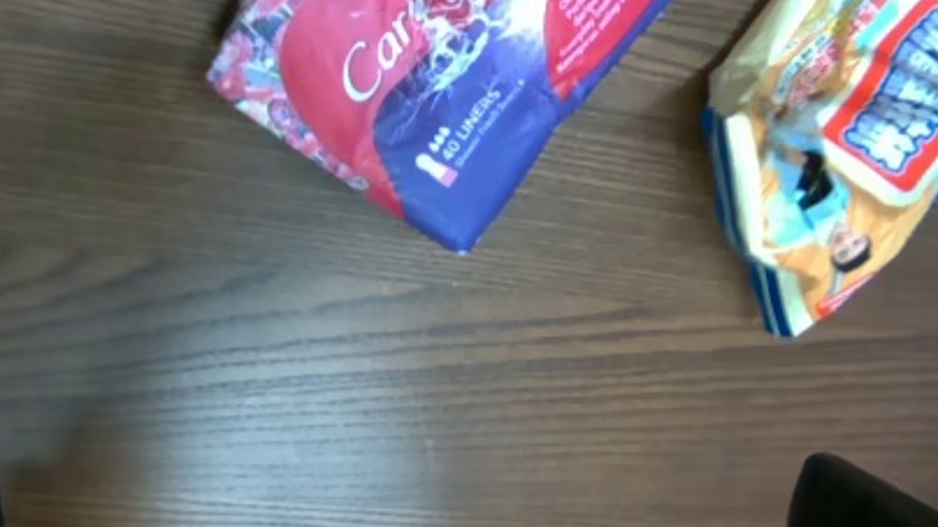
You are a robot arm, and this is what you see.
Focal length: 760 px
### Looking down from my wrist, is the snack bag seen at (897, 49) off to my left?
a) Yes
b) No
b)

### Along the approach direction, how far is the snack bag seen at (897, 49) past the fingertips?
a) 145 millimetres
b) 238 millimetres
b)

### In the eye-in-hand camera, how far vertically is the snack bag seen at (897, 49) from the gripper's approach line? A rough figure will do.
Up 4 millimetres.

